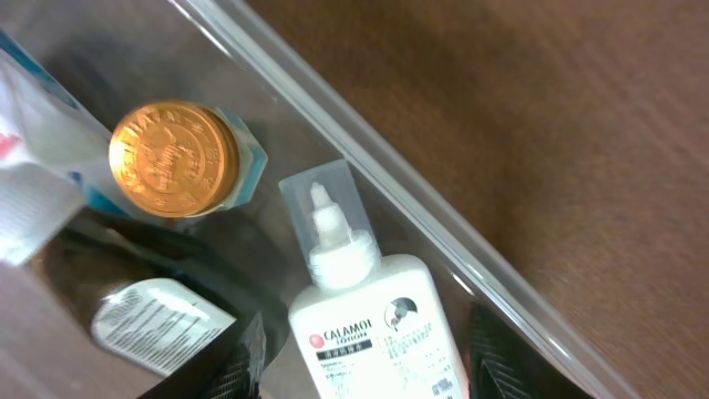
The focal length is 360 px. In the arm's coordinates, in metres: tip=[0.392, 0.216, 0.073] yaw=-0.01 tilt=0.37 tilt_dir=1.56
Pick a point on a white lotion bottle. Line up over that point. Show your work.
White lotion bottle: at (371, 316)
Where the gripper would land: (351, 282)
Gap right in the picture ≈ 0.007 m
Gap up in the picture ≈ -0.013 m
Picture right, in the arm's axes = (cos(yaw), sin(yaw)) = (cos(-0.01), sin(-0.01)) = (1.000, -0.010)
Picture up, in the arm's axes = (-sin(yaw), cos(yaw)) = (0.010, 1.000)
Move = gap right × picture right + gap up × picture up = 0.007 × (1.000, -0.010) + (-0.013) × (0.010, 1.000) = (0.007, -0.013) m
Target = tip + move = (0.392, 0.216) + (0.007, -0.013) = (0.399, 0.203) m
Length of the move = √(0.007² + (-0.013)²) = 0.015 m
Lined up before the move (within 0.02 m)? 0.015 < 0.02, so yes
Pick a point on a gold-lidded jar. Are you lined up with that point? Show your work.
Gold-lidded jar: at (173, 159)
Where the gripper would land: (351, 282)
Gap right in the picture ≈ -0.059 m
Gap up in the picture ≈ 0.045 m
Picture right, in the arm's axes = (cos(yaw), sin(yaw)) = (cos(-0.01), sin(-0.01)) = (1.000, -0.010)
Picture up, in the arm's axes = (-sin(yaw), cos(yaw)) = (0.010, 1.000)
Move = gap right × picture right + gap up × picture up = -0.059 × (1.000, -0.010) + 0.045 × (0.010, 1.000) = (-0.059, 0.046) m
Target = tip + move = (0.392, 0.216) + (-0.059, 0.046) = (0.333, 0.262) m
Length of the move = √((-0.059)² + 0.046²) = 0.075 m
Lined up (within 0.02 m)? 0.075 ≥ 0.02, so no
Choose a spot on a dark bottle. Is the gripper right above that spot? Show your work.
Dark bottle: at (161, 321)
Where the gripper would land: (351, 282)
Gap right in the picture ≈ -0.067 m
Gap up in the picture ≈ -0.011 m
Picture right, in the arm's axes = (cos(yaw), sin(yaw)) = (cos(-0.01), sin(-0.01)) = (1.000, -0.010)
Picture up, in the arm's axes = (-sin(yaw), cos(yaw)) = (0.010, 1.000)
Move = gap right × picture right + gap up × picture up = -0.067 × (1.000, -0.010) + (-0.011) × (0.010, 1.000) = (-0.067, -0.010) m
Target = tip + move = (0.392, 0.216) + (-0.067, -0.010) = (0.325, 0.206) m
Length of the move = √((-0.067)² + (-0.010)²) = 0.068 m
Lined up (within 0.02 m)? 0.068 ≥ 0.02, so no
